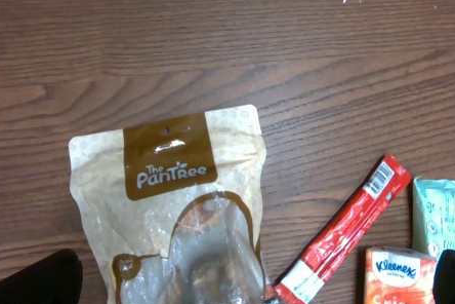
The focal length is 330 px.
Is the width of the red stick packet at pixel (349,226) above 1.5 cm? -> Yes
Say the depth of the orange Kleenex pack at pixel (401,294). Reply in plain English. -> The camera is 26.5 cm from the orange Kleenex pack at pixel (401,294).
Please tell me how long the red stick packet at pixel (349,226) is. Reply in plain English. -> Maybe 16.0 cm.
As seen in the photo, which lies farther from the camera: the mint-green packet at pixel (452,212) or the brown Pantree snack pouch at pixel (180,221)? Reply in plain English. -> The mint-green packet is farther.
